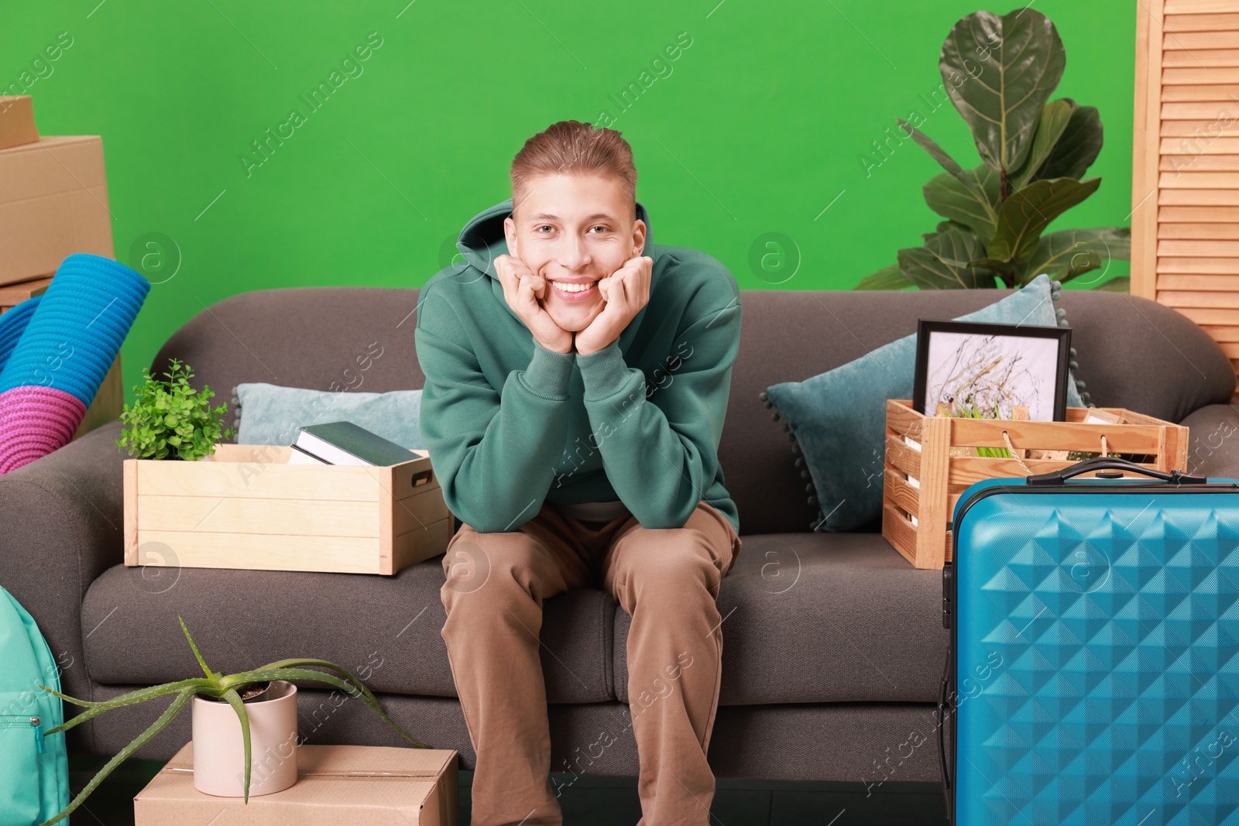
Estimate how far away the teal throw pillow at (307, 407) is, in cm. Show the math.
Endpoints: (234, 413), (419, 418)
Actual size ≈ 28.2 cm
Size in the image = √((419 - 234)² + (418 - 413)²) = 185 px
Focal length ≈ 2740 px
Distance = focal length · actual size / size in the image = 2740 · 28.2 / 185 = 417.7 cm
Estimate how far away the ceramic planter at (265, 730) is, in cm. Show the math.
Endpoints: (271, 681), (271, 793)
Actual size ≈ 14.7 cm
Size in the image = 793 - 681 = 112 px
Distance = focal length · actual size / size in the image = 2740 · 14.7 / 112 = 359.6 cm
